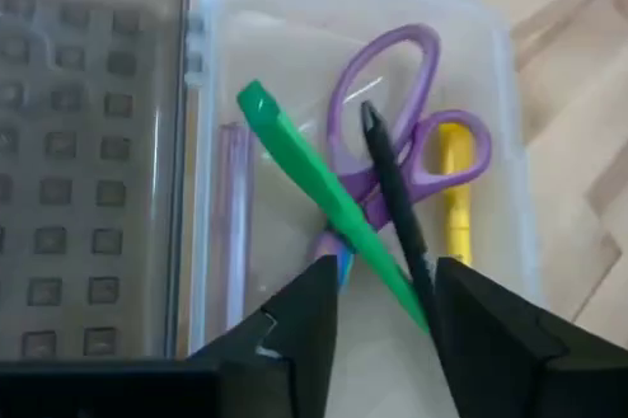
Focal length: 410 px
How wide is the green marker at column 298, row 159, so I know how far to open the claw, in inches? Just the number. 0.5
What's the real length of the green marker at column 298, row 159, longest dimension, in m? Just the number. 0.110
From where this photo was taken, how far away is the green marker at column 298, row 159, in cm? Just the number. 14.4
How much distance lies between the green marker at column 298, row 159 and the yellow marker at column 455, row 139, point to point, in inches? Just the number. 3.3
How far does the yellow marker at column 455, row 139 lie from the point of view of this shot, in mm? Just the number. 190
